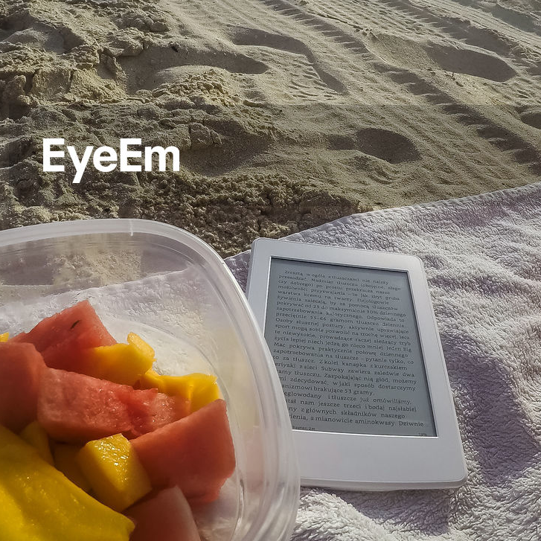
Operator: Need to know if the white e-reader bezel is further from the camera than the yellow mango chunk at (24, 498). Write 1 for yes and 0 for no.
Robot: 1
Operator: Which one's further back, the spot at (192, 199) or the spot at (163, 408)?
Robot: That's the spot at (192, 199).
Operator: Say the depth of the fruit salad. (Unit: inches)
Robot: The camera is 11.7 inches from the fruit salad.
